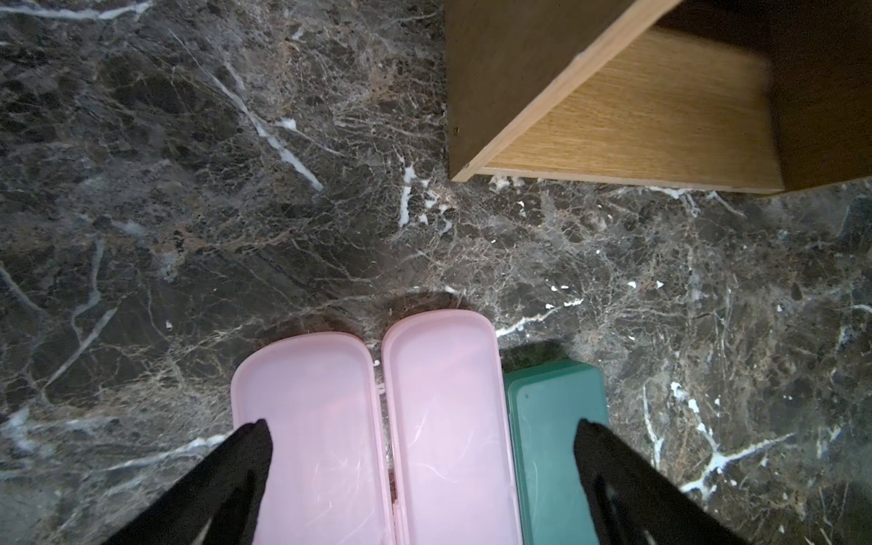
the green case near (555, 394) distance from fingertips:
13.2 centimetres
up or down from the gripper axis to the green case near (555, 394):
down
